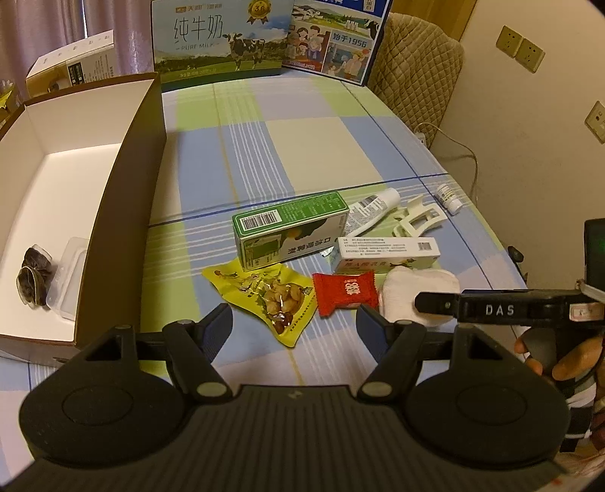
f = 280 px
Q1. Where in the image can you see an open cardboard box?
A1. (x=125, y=181)

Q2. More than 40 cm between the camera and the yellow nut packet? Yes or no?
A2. no

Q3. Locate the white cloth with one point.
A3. (x=411, y=284)

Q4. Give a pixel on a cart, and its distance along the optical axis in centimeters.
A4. I can't find the cart in this picture.

